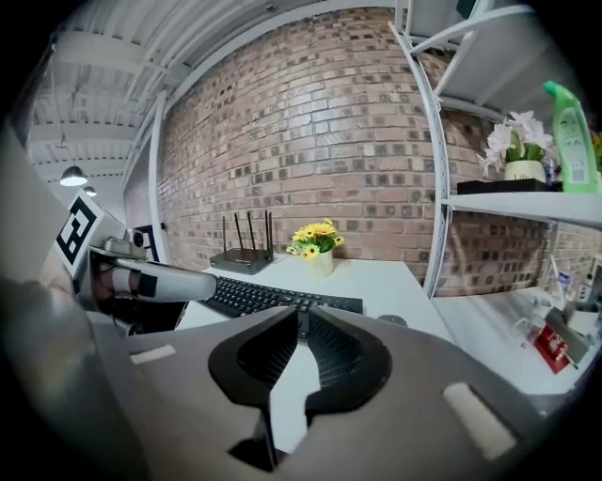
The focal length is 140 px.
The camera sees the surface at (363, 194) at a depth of 52.5cm.
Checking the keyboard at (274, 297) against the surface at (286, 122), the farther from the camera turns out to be the surface at (286, 122).
